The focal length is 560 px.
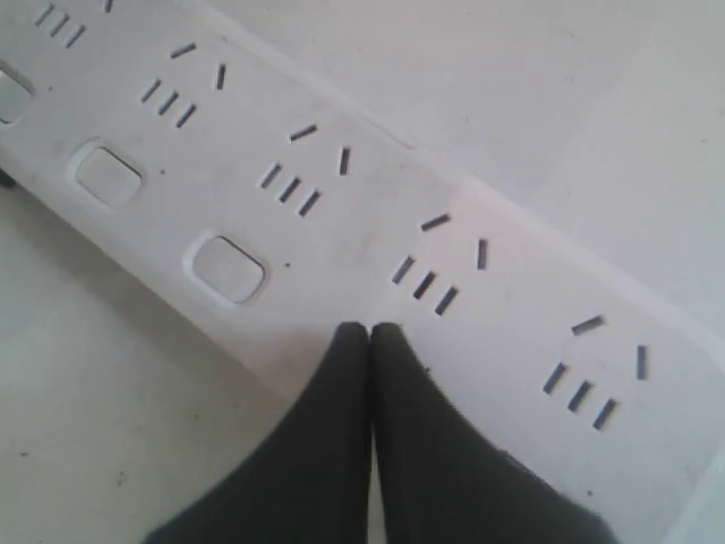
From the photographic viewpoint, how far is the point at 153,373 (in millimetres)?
170

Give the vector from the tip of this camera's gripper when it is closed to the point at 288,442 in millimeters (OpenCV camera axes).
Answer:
(-10, -4, -38)

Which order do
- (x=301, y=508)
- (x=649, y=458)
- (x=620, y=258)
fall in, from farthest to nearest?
(x=620, y=258), (x=649, y=458), (x=301, y=508)

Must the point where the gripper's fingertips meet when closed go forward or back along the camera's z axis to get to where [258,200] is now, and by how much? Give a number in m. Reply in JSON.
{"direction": "forward", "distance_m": 0.032}

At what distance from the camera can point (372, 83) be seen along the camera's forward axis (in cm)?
20.5

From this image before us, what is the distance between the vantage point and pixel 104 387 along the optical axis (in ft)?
0.554

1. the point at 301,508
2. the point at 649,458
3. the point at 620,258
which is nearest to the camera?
the point at 301,508

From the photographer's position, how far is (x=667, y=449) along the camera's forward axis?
5.08 inches

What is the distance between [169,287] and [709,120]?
0.609 feet

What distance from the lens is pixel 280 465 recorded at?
0.248 feet

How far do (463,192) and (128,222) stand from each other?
0.091 meters

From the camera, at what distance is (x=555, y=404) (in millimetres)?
133

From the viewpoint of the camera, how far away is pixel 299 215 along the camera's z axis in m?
0.150

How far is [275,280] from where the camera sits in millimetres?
146

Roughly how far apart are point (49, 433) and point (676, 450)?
168 millimetres

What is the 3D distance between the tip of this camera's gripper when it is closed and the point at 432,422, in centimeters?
3.3

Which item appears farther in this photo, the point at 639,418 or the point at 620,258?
the point at 620,258

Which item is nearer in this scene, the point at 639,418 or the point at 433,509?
the point at 433,509

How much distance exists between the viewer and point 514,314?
14.0 centimetres

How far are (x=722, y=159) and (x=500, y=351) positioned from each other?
11.6cm

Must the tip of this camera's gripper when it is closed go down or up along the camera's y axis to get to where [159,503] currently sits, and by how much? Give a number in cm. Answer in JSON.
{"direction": "down", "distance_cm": 3.9}

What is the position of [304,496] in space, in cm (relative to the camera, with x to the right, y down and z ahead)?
(-0.7, 3.0, 6.8)

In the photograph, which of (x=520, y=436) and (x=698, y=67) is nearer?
(x=520, y=436)

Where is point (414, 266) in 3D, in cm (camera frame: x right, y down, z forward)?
(1.4, 0.5, 14.5)

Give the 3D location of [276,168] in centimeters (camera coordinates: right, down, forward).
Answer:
(-2.3, -2.2, 15.4)

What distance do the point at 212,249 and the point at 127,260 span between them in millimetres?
23
